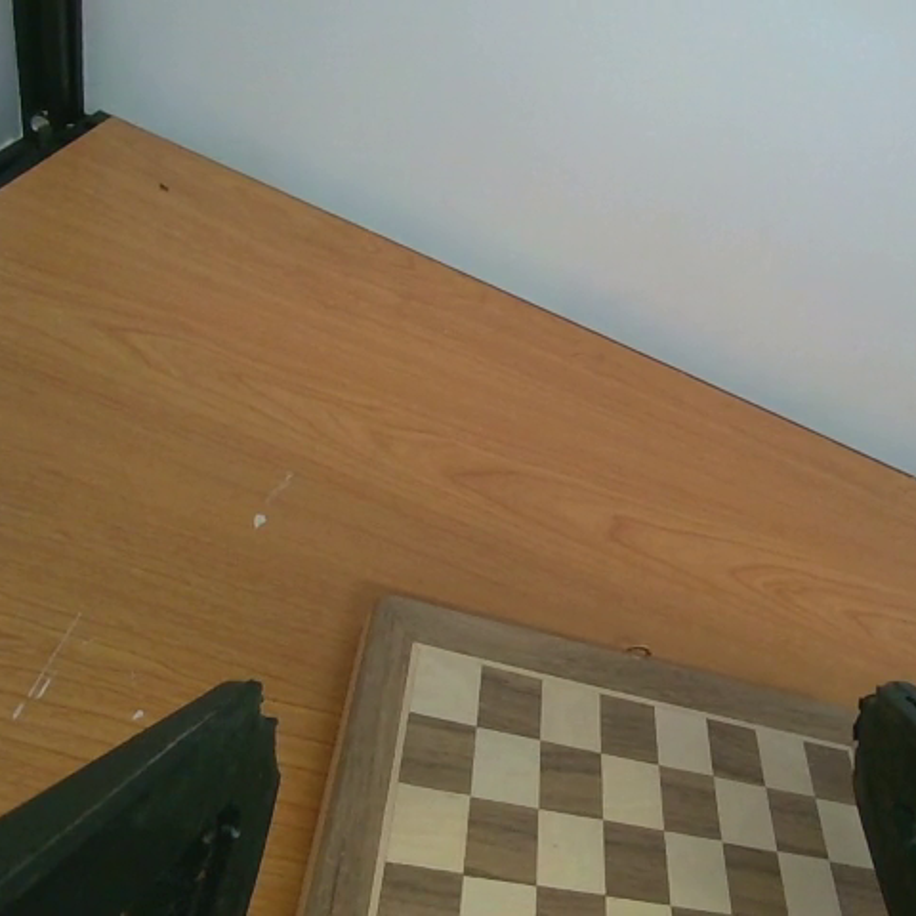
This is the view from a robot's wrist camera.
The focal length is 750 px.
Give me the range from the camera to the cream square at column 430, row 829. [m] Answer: About 0.29 m.
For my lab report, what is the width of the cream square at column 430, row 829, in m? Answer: The cream square at column 430, row 829: about 0.03 m.
